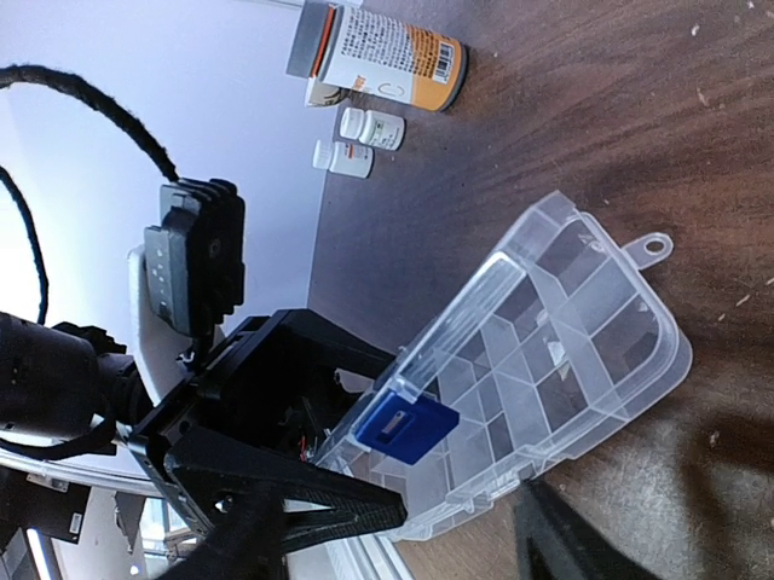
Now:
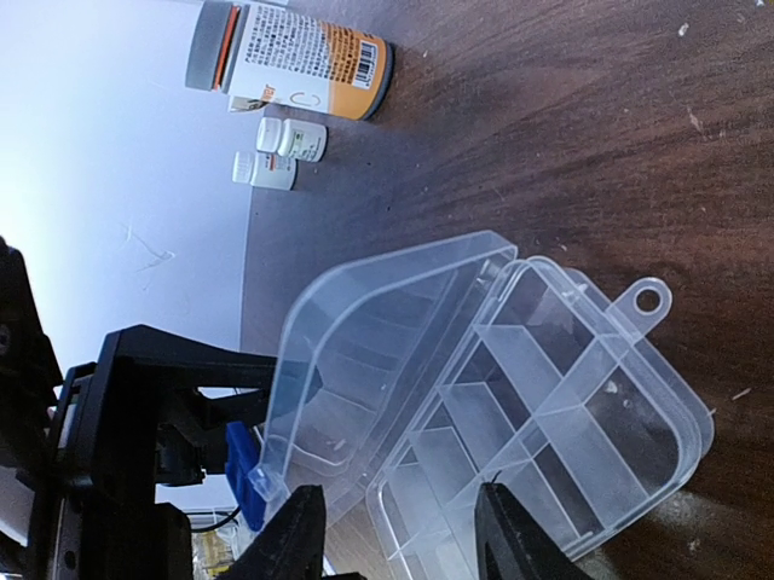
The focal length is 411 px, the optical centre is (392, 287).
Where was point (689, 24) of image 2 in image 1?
[700, 26]
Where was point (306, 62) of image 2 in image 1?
[393, 57]
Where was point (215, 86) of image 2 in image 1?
[312, 75]
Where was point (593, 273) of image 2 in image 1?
[627, 219]
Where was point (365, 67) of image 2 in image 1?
[444, 64]
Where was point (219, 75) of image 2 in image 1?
[317, 65]
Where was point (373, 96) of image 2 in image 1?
[449, 89]
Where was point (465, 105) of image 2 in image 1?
[529, 96]
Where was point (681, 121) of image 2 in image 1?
[692, 99]
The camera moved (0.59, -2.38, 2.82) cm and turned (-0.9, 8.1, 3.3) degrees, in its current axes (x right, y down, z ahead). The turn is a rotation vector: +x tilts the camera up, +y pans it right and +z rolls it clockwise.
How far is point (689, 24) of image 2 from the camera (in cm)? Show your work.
Match in image 1: (700, 26)
Lens distortion: too large to triangulate
Depth ≈ 6.6 cm
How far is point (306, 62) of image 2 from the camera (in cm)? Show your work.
Match in image 1: (393, 57)
Lens distortion: too large to triangulate
Depth ≈ 18.4 cm
